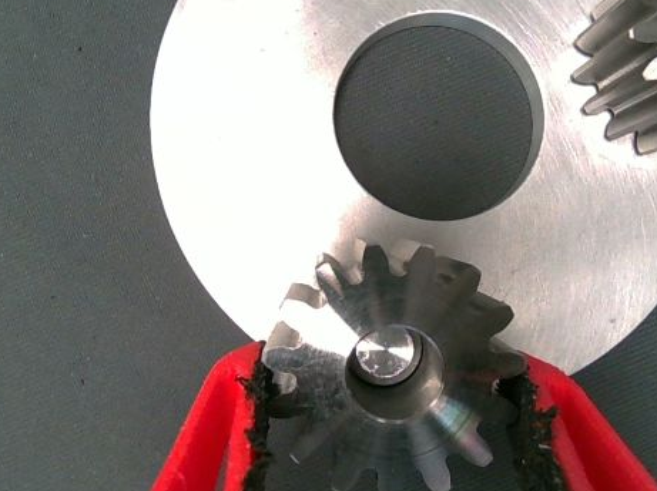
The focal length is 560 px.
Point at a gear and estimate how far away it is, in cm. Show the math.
Pixel: (385, 355)
Edges: (365, 248), (426, 485)
Apparent size = √((426 − 365)² + (485 − 248)²) = 245 px
Actual size ≈ 4.0 cm
Distance = focal length × actual size / apparent size = 560 × 4.0 / 245 = 9.1 cm
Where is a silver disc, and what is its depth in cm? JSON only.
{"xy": [585, 248], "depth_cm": 13.1}
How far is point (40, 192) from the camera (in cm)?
13.2
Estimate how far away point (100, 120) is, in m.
0.134
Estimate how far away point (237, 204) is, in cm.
12.8
